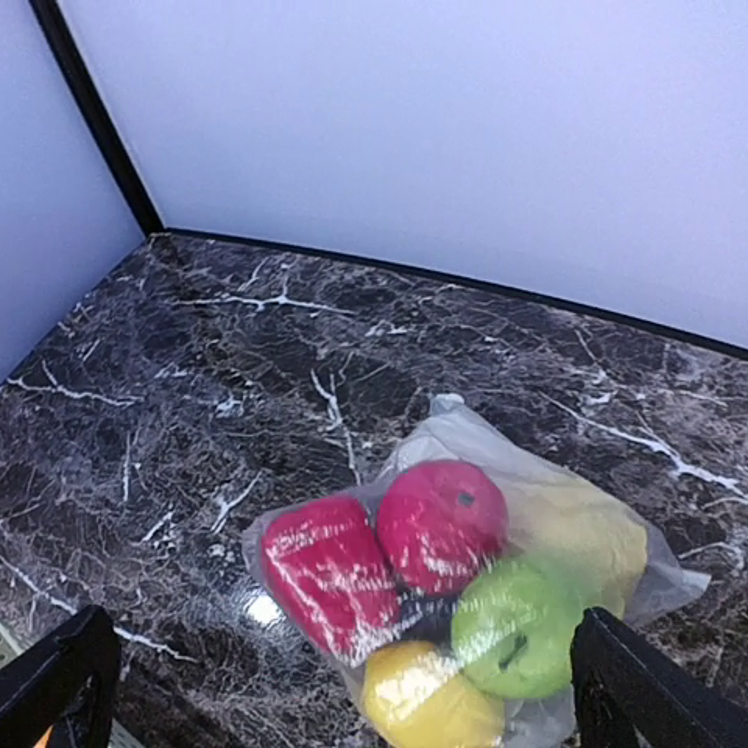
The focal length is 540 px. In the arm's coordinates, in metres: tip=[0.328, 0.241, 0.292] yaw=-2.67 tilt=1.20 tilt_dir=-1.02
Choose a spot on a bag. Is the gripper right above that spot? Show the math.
Bag: pixel (443, 580)
Spot straight below the gripper: (425, 724)
Gap right in the picture: about 0.015 m
Gap up in the picture: about 0.071 m
Picture right, in the arm's axes = (cos(yaw), sin(yaw)) = (cos(-2.67), sin(-2.67)) = (-0.891, -0.454)
Picture up, in the arm's axes = (-sin(yaw), cos(yaw)) = (0.454, -0.891)
Move = gap right * picture right + gap up * picture up = 0.015 * (-0.891, -0.454) + 0.071 * (0.454, -0.891) = (0.019, -0.070) m
New position = tip + move = (0.328, 0.241) + (0.019, -0.070) = (0.347, 0.171) m
Distance to move = sqrt(0.019^2 + (-0.070)^2) = 0.073 m
Lined up (within 0.02 m)? 0.073 >= 0.02, so no
